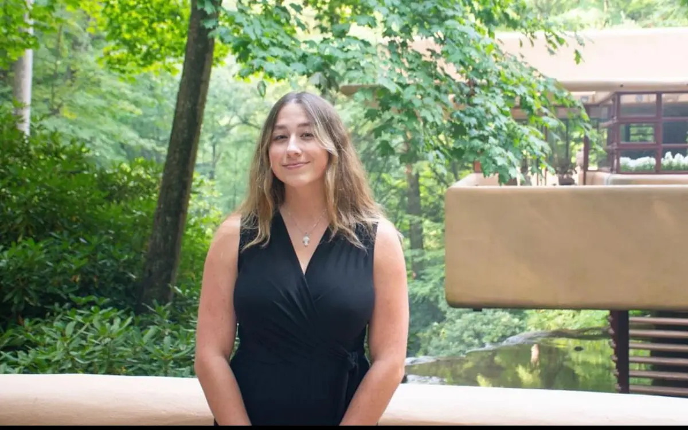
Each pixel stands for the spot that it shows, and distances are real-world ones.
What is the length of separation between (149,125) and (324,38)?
16.0 metres

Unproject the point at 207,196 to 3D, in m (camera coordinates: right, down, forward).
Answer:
(-3.42, -0.45, 18.19)

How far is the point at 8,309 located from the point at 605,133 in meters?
7.96

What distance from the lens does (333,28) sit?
187 inches

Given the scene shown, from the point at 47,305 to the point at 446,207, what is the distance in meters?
3.05

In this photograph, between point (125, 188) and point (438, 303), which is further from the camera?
point (438, 303)

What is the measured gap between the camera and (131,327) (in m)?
4.34

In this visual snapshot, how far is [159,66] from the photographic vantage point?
360 inches

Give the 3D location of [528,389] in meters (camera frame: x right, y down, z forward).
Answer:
(0.54, 0.51, 2.13)

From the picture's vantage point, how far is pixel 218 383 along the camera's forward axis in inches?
60.9

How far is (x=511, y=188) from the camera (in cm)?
568

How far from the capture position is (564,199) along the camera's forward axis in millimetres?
5586

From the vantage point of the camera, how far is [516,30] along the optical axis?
6070mm

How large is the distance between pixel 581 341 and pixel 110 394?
1590 centimetres

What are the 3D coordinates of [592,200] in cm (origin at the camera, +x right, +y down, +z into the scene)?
(190, -11, 553)

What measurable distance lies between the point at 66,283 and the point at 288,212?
392cm

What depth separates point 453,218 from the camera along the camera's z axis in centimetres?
573

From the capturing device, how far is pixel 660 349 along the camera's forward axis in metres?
7.46

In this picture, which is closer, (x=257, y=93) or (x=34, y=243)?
(x=34, y=243)

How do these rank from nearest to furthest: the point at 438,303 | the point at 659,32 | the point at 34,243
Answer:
the point at 34,243 < the point at 659,32 < the point at 438,303

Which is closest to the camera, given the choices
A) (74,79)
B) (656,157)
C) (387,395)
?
(387,395)

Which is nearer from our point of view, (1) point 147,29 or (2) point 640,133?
(1) point 147,29

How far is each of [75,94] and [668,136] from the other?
11788 mm
